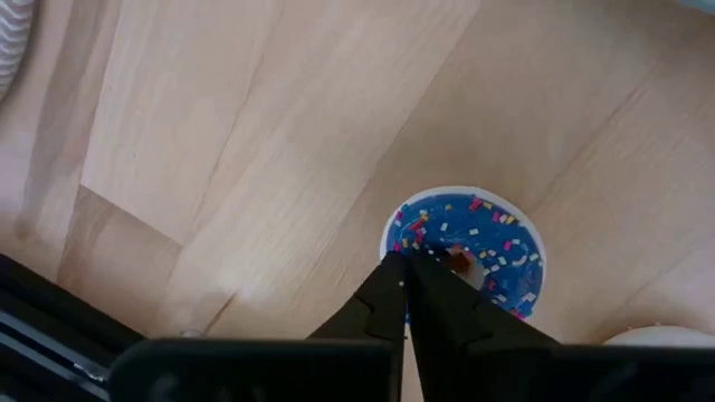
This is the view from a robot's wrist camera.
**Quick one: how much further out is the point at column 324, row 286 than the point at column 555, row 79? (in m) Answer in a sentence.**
Along the optical axis, the point at column 324, row 286 is offset behind the point at column 555, row 79 by 0.038 meters.

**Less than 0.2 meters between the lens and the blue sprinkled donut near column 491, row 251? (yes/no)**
Yes

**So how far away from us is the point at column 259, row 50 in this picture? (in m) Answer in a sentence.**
From the viewpoint of this photo, the point at column 259, row 50 is 0.108 meters away.

